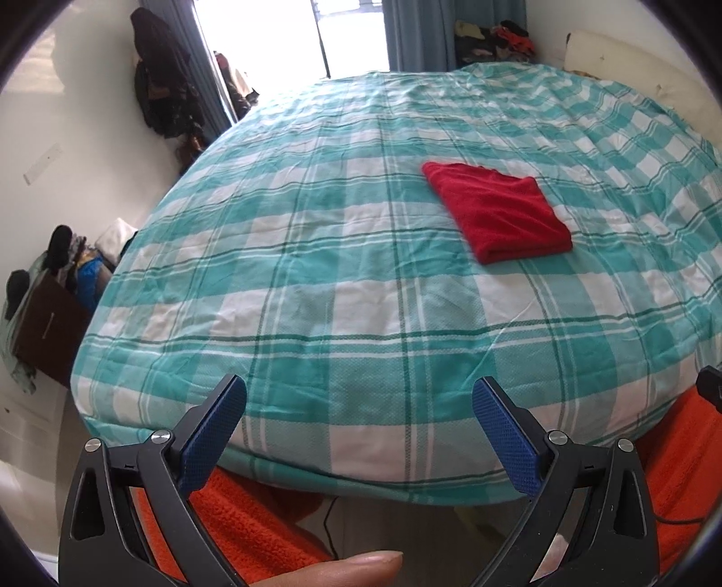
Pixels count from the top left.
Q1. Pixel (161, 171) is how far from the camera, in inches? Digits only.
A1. 71.3

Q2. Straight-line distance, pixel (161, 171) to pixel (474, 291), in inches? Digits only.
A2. 103.4

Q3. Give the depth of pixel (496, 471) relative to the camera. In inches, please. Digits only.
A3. 9.0

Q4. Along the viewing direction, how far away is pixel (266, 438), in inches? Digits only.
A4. 9.9

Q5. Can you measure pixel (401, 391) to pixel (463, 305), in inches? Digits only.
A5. 4.9

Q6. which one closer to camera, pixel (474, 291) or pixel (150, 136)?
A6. pixel (474, 291)

